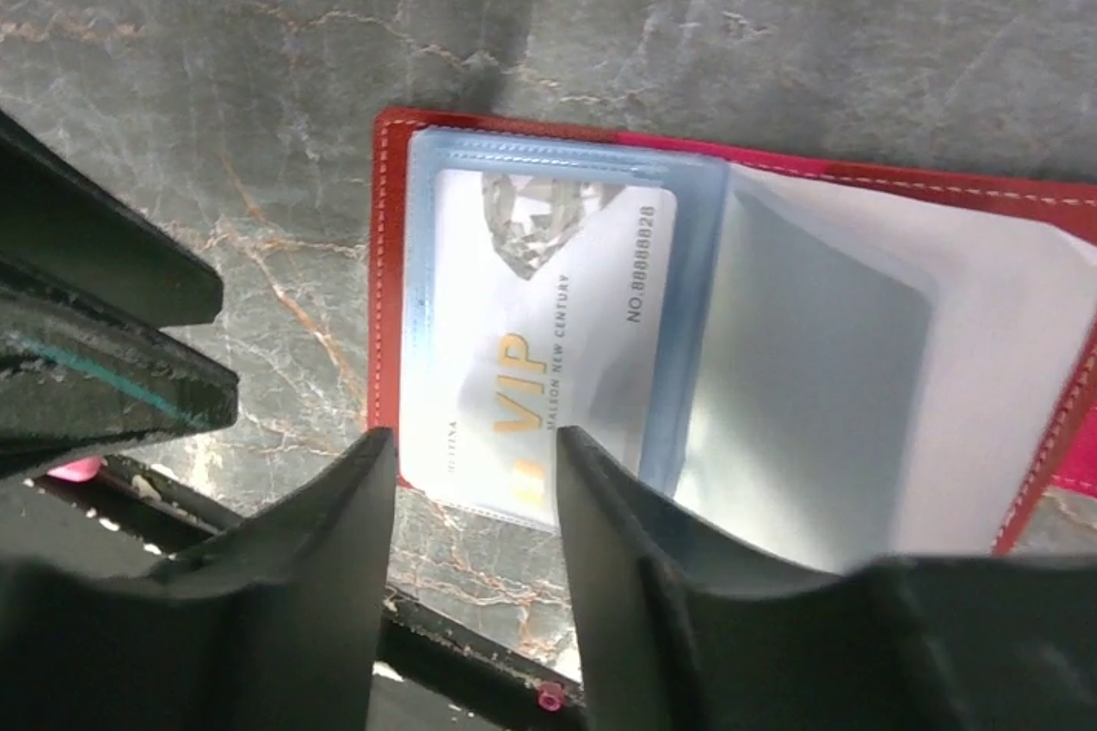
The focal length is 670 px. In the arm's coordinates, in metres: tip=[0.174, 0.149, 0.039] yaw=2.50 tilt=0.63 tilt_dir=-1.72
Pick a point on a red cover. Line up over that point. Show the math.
Red cover: at (1091, 210)
Where the gripper would land: (513, 394)
Error right in the picture ≈ 0.111 m
Error up in the picture ≈ 0.052 m
Picture right, in the arm's axes = (cos(yaw), sin(yaw)) = (cos(2.50), sin(2.50)) = (-0.801, 0.598)
Picture up, in the arm's axes = (-sin(yaw), cos(yaw)) = (-0.598, -0.801)
Move = error right × picture right + error up × picture up = 0.111 × (-0.801, 0.598) + 0.052 × (-0.598, -0.801) = (-0.120, 0.025) m
Target = tip + move = (0.174, 0.149) + (-0.120, 0.025) = (0.054, 0.174) m
Length of the move = √((-0.120)² + 0.025²) = 0.123 m
Lined up before moving (within 0.02 m)? 0.123 ≥ 0.02, so no
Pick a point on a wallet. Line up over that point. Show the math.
Wallet: at (823, 330)
Where the gripper would land: (513, 394)
Error right in the picture ≈ 0.071 m
Error up in the picture ≈ 0.024 m
Picture right, in the arm's axes = (cos(yaw), sin(yaw)) = (cos(2.50), sin(2.50)) = (-0.801, 0.598)
Picture up, in the arm's axes = (-sin(yaw), cos(yaw)) = (-0.598, -0.801)
Move = error right × picture right + error up × picture up = 0.071 × (-0.801, 0.598) + 0.024 × (-0.598, -0.801) = (-0.071, 0.023) m
Target = tip + move = (0.174, 0.149) + (-0.071, 0.023) = (0.103, 0.172) m
Length of the move = √((-0.071)² + 0.023²) = 0.075 m
Lined up before moving (within 0.02 m)? 0.075 ≥ 0.02, so no
